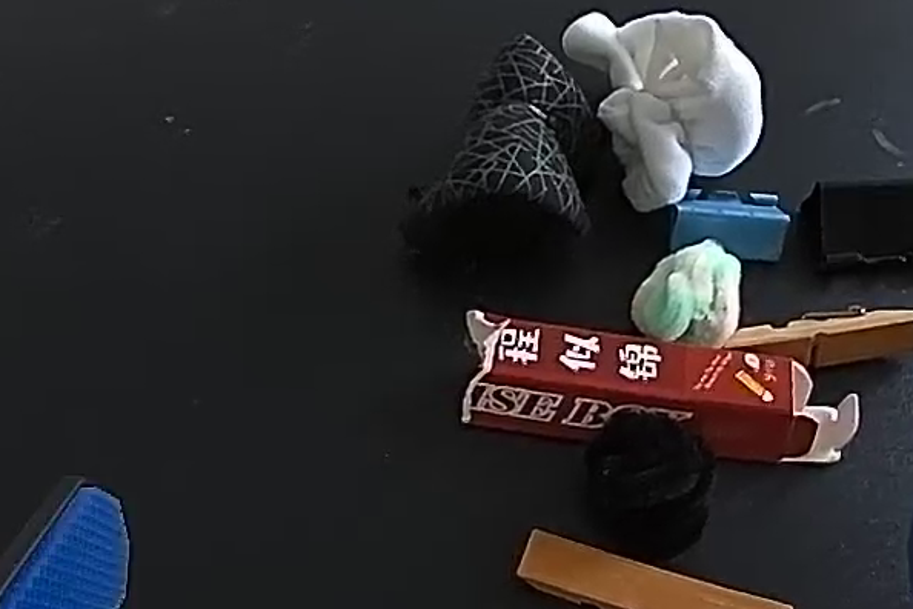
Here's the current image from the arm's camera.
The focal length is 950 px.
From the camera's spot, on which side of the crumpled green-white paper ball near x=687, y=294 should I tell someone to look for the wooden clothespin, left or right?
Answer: right
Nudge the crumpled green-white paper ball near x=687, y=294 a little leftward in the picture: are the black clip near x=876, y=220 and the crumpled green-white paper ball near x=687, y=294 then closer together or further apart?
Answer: further apart
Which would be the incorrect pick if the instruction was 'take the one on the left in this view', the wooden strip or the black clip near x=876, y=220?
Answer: the black clip
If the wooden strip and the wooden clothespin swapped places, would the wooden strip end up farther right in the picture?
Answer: yes
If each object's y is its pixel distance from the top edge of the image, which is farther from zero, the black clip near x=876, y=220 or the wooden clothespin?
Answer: the wooden clothespin
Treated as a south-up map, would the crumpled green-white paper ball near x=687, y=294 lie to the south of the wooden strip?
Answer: yes
